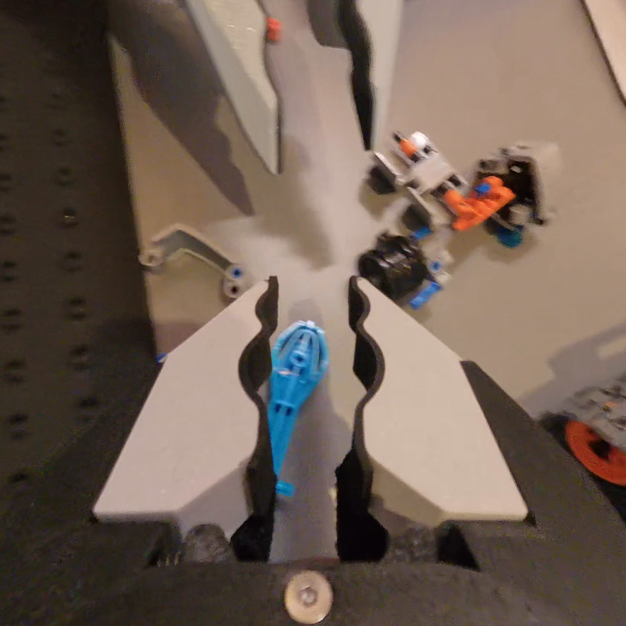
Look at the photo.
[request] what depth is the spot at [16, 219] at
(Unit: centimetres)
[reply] 17.4 cm.
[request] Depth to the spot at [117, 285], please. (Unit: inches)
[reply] 6.9 in.
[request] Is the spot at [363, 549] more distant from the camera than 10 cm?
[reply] Yes.
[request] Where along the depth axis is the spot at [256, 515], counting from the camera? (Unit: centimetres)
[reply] 16.7 cm.
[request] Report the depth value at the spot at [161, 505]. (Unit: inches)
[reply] 2.5 in.
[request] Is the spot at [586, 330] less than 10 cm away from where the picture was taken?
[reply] No.
